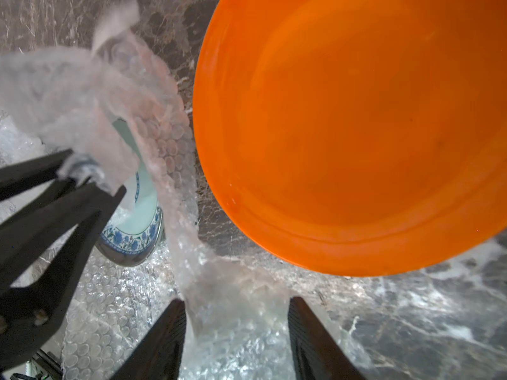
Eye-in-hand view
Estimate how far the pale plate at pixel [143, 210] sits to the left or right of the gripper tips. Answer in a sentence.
It's 3.4 in left.
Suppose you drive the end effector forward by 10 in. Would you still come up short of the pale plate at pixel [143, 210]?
no
